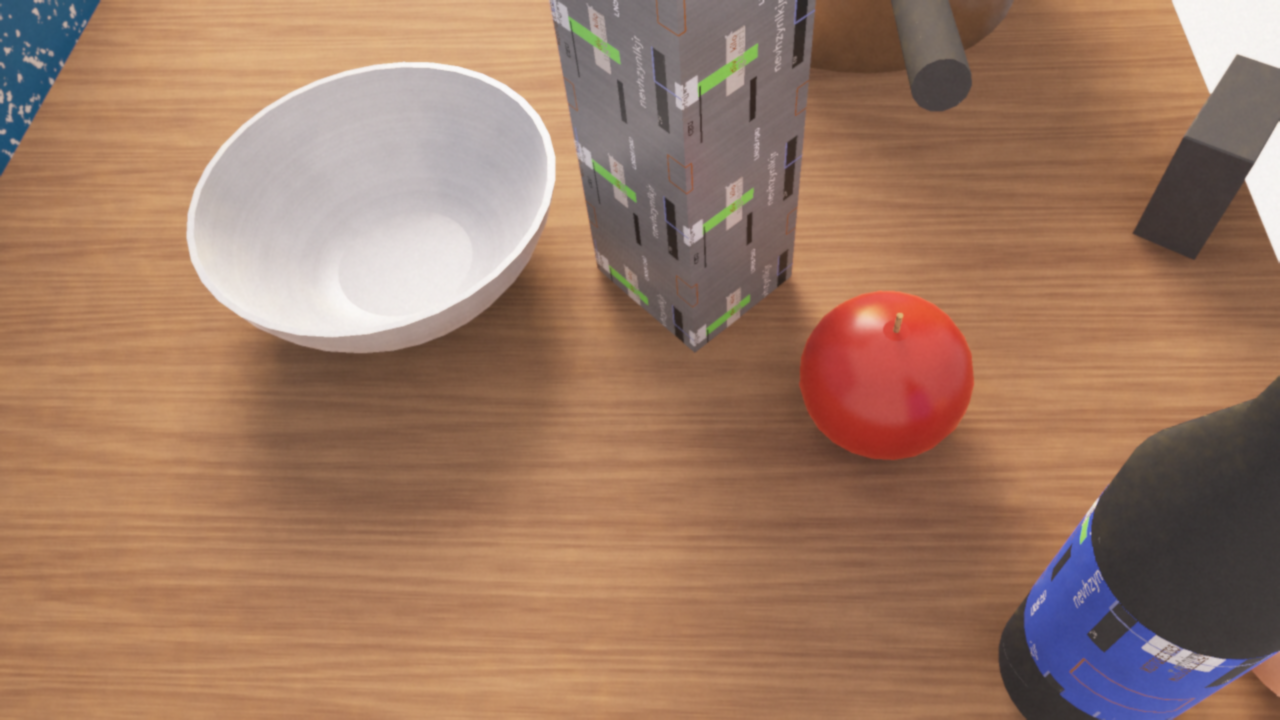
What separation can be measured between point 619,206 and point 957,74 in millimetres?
150

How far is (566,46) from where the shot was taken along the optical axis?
0.37 m

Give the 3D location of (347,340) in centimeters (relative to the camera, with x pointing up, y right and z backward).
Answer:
(0.8, -12.5, -41.2)

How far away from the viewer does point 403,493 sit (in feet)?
1.42

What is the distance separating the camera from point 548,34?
0.60 meters

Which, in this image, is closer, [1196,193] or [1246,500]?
[1246,500]

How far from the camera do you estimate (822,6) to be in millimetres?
530

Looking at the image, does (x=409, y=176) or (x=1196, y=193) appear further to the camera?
(x=409, y=176)

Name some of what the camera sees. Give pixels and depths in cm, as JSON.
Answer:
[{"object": "box", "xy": [1214, 157], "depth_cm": 42.4}]

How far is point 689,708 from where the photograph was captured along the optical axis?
371mm

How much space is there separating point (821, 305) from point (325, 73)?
13.67 inches

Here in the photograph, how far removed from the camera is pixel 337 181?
0.52 metres

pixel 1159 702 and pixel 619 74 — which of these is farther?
pixel 619 74

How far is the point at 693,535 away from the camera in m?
0.41

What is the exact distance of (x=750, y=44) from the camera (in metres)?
0.34

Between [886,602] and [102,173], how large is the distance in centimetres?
49.6

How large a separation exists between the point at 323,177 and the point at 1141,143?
17.28 inches

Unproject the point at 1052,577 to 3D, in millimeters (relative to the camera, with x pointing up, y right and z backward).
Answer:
(-71, 134, -312)
